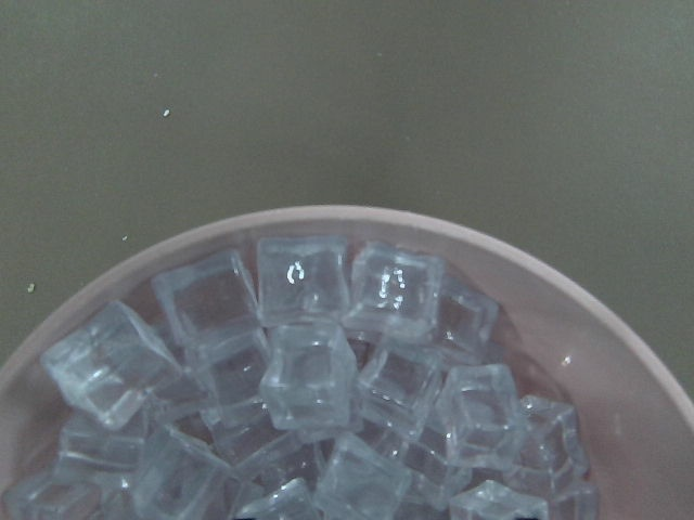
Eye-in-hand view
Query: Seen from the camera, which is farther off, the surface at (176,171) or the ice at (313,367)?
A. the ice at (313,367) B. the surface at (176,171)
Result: B
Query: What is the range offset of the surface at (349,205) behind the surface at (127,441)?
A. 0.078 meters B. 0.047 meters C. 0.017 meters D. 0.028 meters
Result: A
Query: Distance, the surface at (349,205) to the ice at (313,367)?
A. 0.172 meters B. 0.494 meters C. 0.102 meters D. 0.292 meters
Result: C
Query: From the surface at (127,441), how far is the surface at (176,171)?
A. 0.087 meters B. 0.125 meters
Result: B
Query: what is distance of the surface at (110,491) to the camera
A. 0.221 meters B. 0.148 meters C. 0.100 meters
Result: B
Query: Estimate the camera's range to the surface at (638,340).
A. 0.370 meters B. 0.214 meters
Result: B
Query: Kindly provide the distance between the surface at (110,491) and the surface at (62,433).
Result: 0.022 meters
